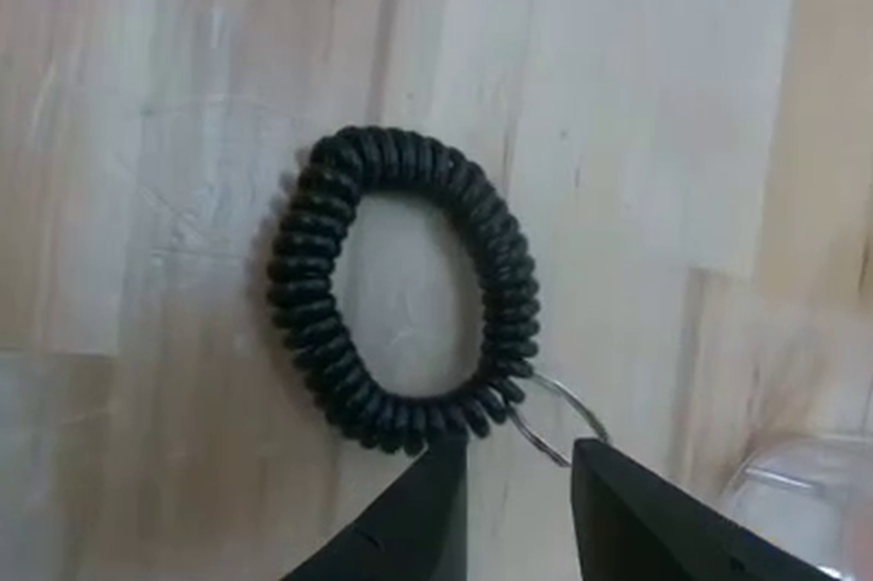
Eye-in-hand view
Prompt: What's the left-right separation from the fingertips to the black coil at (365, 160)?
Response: 24mm to the left.

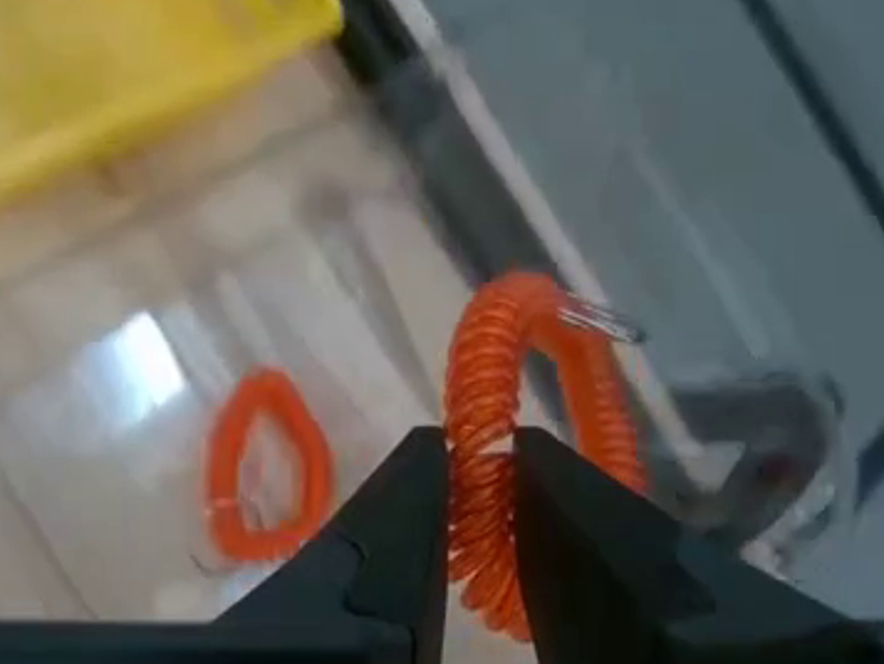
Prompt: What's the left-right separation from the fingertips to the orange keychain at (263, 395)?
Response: 57mm to the left.

